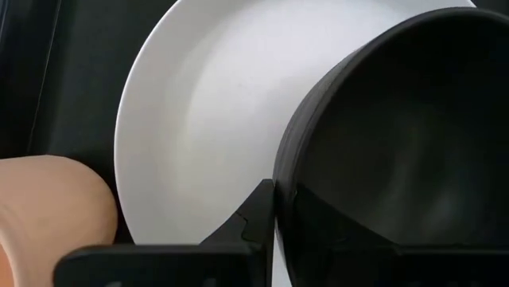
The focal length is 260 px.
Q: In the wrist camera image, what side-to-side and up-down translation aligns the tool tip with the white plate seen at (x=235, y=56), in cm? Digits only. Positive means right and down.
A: (-2.7, -5.2)
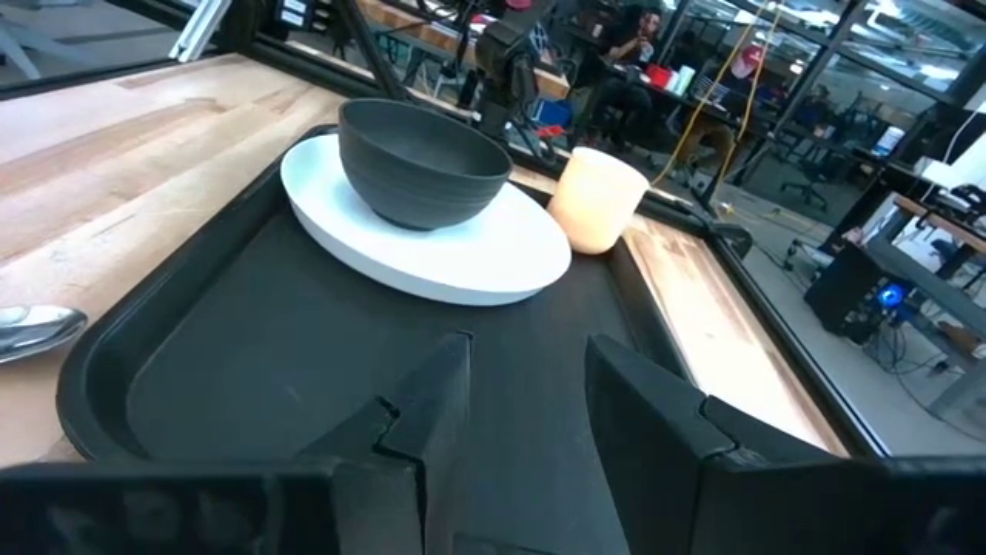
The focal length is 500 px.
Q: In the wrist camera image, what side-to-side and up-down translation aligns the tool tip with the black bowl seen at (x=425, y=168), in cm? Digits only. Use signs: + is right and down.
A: (-5.6, -0.2)
